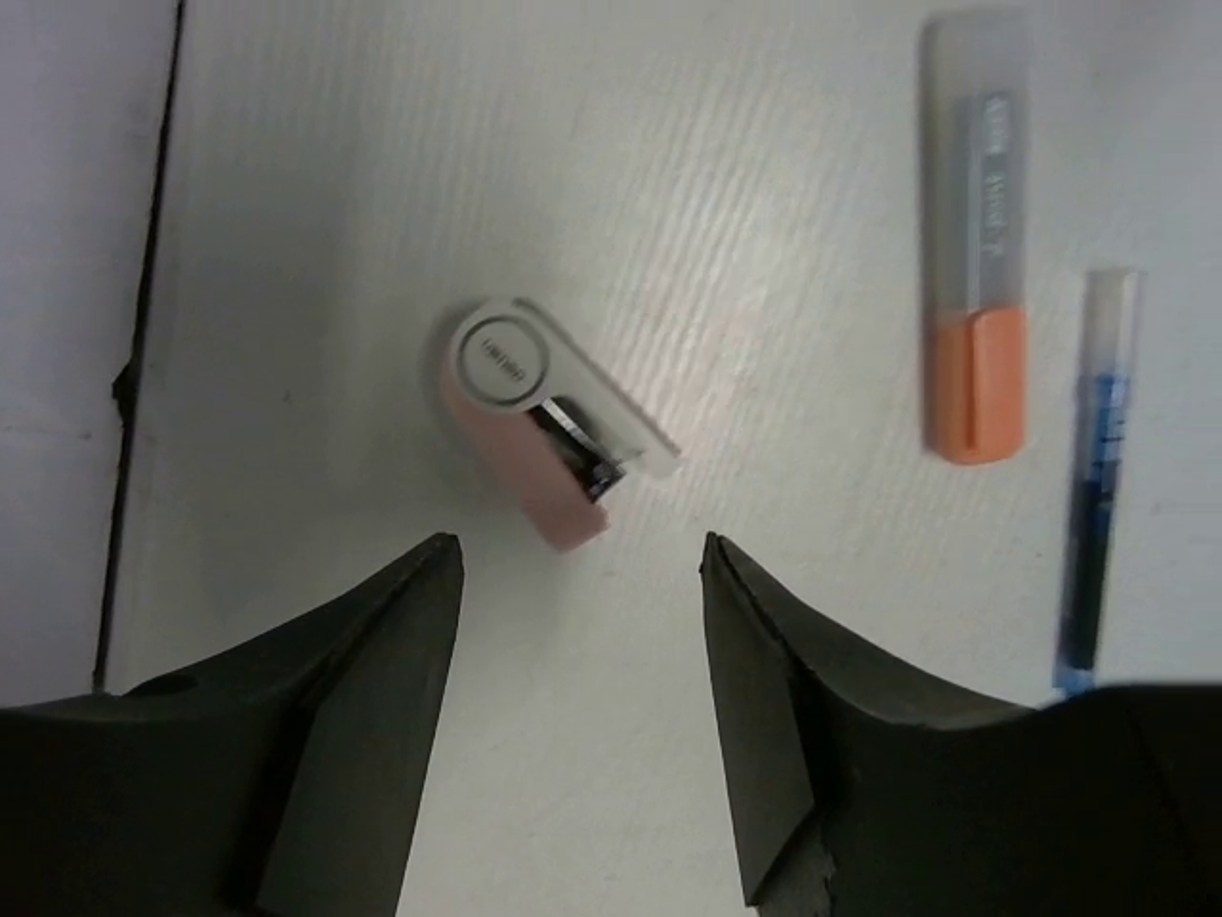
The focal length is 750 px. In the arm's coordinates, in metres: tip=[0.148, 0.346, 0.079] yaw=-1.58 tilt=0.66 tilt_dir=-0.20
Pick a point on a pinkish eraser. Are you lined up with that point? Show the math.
Pinkish eraser: pixel (547, 432)
Spot straight below the gripper: (561, 493)
Offset right in the image ≈ -0.003 m
Offset up in the image ≈ 0.016 m
Image right, in the arm's axes = (cos(yaw), sin(yaw)) = (cos(-1.58), sin(-1.58)) = (-0.009, -1.000)
Image up, in the arm's axes = (-sin(yaw), cos(yaw)) = (1.000, -0.009)
Move = offset right × image right + offset up × image up = -0.003 × (-0.009, -1.000) + 0.016 × (1.000, -0.009) = (0.016, 0.003) m
Goal = tip + move = (0.148, 0.346) + (0.016, 0.003) = (0.164, 0.349) m
Distance to move = √(0.016² + 0.003²) = 0.016 m
Lined up (within 0.02 m)? 0.016 < 0.02, so yes
